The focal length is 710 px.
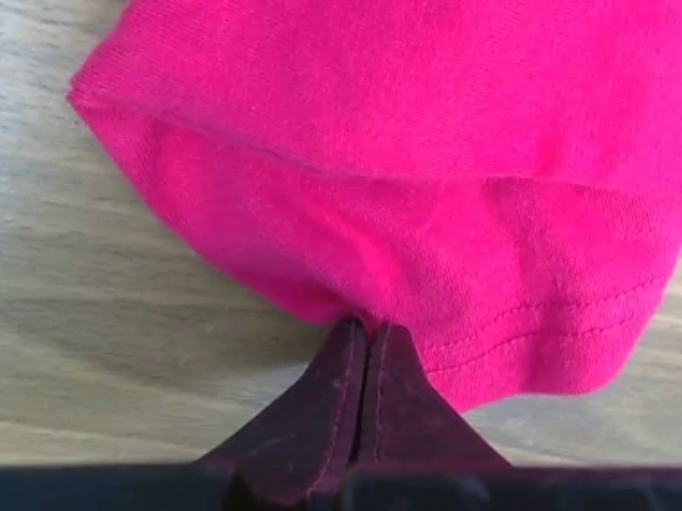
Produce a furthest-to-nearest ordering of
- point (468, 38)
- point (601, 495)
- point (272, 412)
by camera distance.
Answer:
1. point (468, 38)
2. point (272, 412)
3. point (601, 495)

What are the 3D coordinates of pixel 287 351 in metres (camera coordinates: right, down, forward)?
(-0.011, 0.020, 0.149)

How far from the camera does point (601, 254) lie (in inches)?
5.78

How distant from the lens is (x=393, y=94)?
0.386ft

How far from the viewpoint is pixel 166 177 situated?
0.124 meters

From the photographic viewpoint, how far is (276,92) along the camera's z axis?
0.116m

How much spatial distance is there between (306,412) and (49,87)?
6.8 cm

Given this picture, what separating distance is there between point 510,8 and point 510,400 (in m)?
0.094

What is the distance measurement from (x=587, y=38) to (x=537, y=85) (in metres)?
0.013

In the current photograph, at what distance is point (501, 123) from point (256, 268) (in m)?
0.053

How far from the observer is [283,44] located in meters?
0.115

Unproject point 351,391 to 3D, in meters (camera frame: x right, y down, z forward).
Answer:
(0.002, 0.020, 0.103)

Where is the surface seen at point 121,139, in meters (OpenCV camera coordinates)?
(-0.036, -0.019, 0.121)

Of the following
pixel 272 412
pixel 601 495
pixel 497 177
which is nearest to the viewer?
pixel 601 495

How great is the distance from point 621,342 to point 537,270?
0.030 meters

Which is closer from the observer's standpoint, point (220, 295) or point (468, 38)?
point (468, 38)

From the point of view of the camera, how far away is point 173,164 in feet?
0.406

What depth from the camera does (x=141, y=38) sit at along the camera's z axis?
0.111m

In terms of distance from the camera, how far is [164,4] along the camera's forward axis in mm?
110

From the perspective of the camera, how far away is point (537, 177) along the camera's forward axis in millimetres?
134

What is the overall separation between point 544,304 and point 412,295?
0.032m

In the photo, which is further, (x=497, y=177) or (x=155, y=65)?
(x=497, y=177)

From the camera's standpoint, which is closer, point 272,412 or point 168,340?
point 272,412
